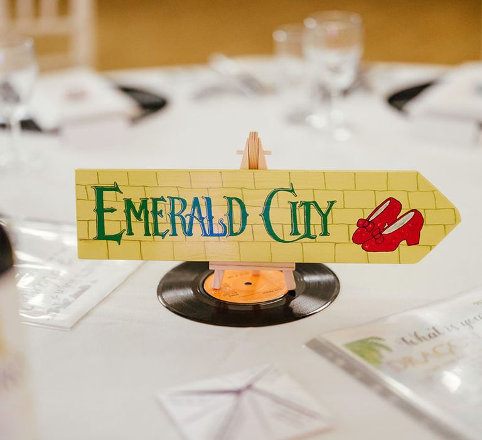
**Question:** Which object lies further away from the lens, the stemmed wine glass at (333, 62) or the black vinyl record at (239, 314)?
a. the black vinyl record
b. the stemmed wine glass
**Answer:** b.

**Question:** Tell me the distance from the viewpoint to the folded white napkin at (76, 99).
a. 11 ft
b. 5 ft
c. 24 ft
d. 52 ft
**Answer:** b.

